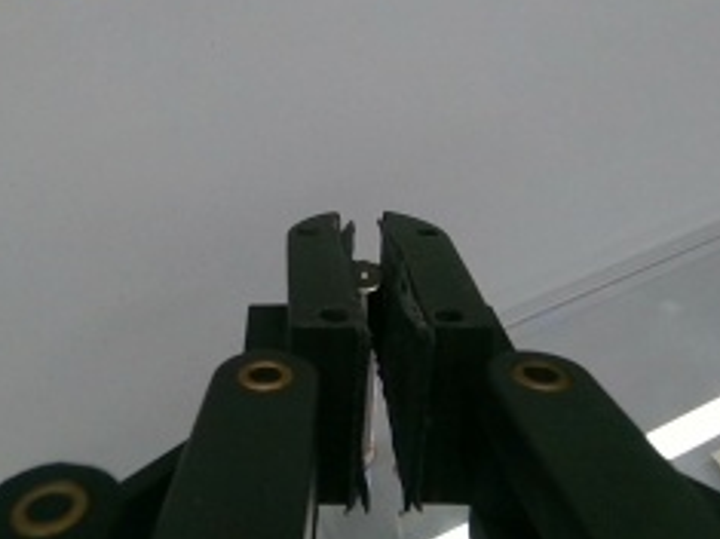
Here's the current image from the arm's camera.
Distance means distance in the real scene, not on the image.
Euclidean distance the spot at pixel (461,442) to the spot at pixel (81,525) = 4.5 centimeters
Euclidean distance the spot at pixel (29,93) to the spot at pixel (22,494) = 21.1 centimeters
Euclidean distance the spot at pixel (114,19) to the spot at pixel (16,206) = 10.1 centimeters
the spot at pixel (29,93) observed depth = 22.8 centimeters
